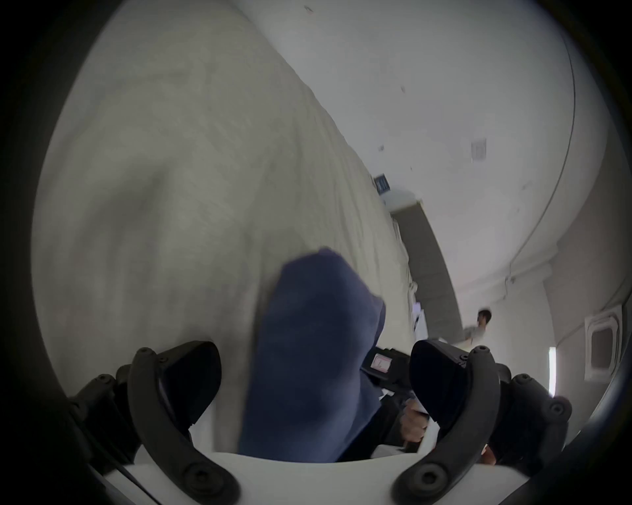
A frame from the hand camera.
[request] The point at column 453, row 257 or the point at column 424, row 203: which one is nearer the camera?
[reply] The point at column 424, row 203
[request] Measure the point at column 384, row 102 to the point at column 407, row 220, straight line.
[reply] Approx. 90.5 centimeters
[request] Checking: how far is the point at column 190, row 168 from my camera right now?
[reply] Approx. 8.8 centimeters
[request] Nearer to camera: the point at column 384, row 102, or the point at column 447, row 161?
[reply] The point at column 384, row 102
